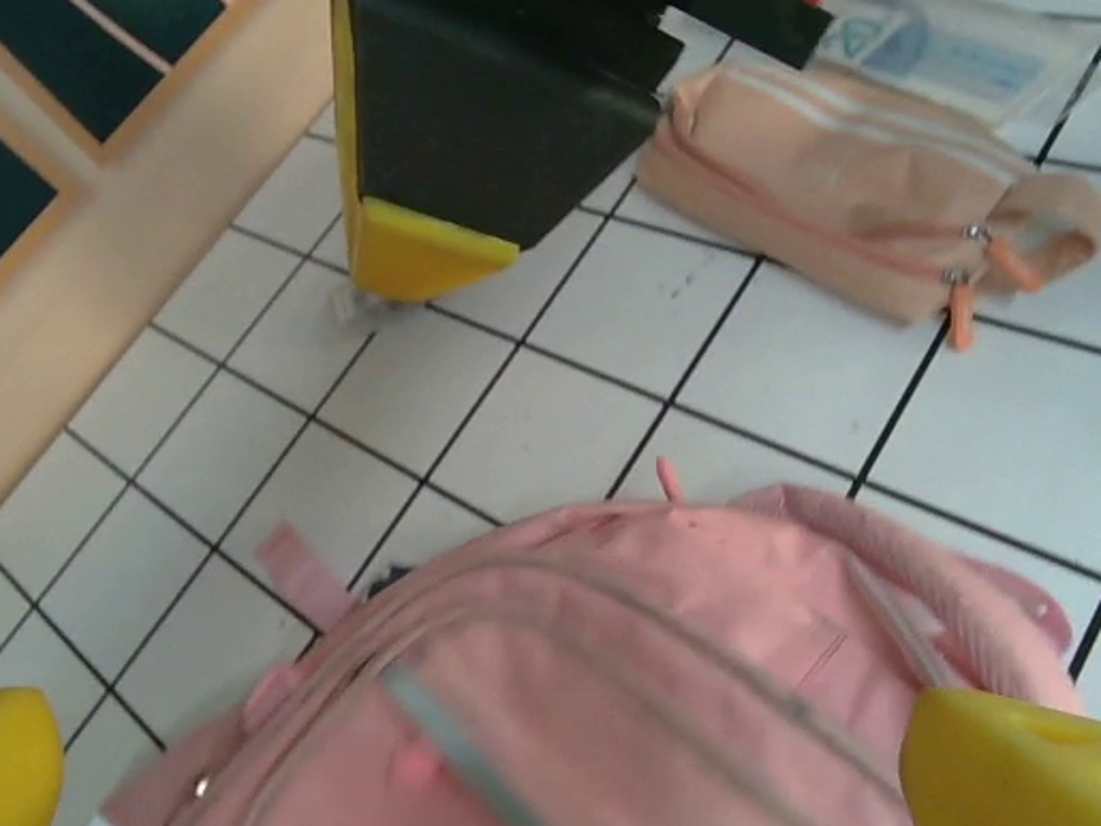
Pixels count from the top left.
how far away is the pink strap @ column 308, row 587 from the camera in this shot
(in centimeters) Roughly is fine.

About 47 centimeters.

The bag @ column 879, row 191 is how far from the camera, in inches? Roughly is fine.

About 17 inches.

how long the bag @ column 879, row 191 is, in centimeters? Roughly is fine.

It measures roughly 24 centimeters.

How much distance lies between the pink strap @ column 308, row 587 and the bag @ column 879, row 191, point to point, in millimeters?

That's roughly 367 millimeters.

